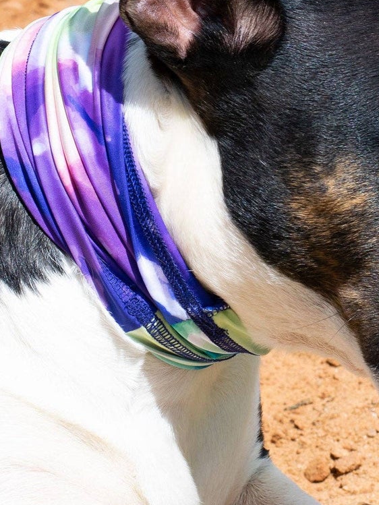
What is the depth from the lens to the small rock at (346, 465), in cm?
267.4
